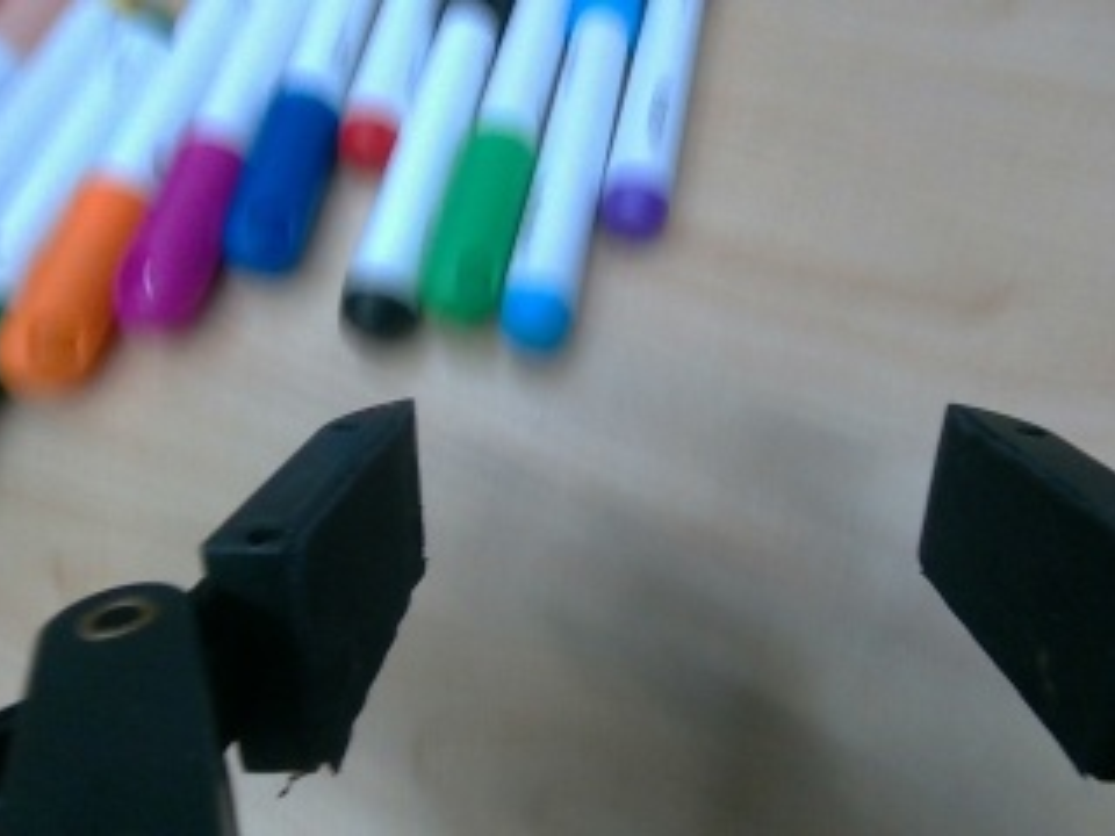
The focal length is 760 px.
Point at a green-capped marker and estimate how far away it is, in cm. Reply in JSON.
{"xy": [472, 235], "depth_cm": 15.3}
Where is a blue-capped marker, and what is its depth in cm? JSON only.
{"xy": [545, 276], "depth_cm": 14.8}
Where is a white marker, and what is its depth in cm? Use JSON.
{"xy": [656, 88], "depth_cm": 17.3}
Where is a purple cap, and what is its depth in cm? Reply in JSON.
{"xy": [172, 266], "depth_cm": 15.2}
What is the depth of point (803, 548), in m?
0.139
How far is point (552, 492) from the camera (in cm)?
14.4
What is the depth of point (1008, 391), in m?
0.152
